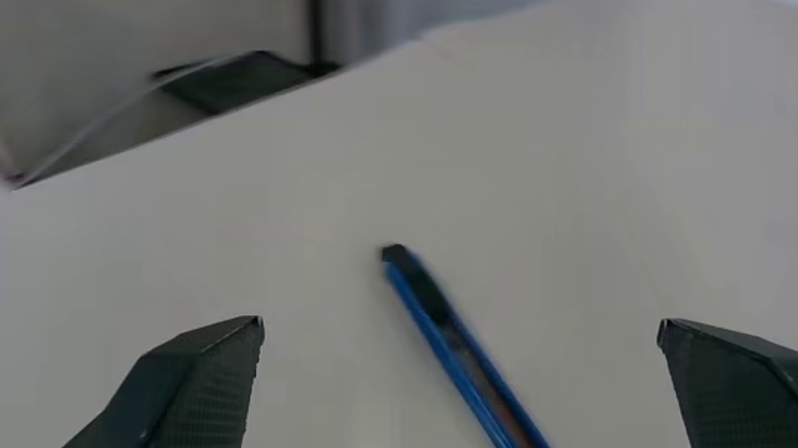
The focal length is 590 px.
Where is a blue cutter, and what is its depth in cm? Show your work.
Location: (481, 383)
Endpoints: (461, 395), (496, 371)
Apparent span = √((496 - 461)² + (395 - 371)²) = 42 px
Actual span ≈ 1.4 cm
Depth = focal length · actual span / apparent span = 590 · 1.4 / 42 = 19.7 cm
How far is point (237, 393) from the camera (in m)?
0.089
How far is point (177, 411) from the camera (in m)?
0.067
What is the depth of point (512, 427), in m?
0.186
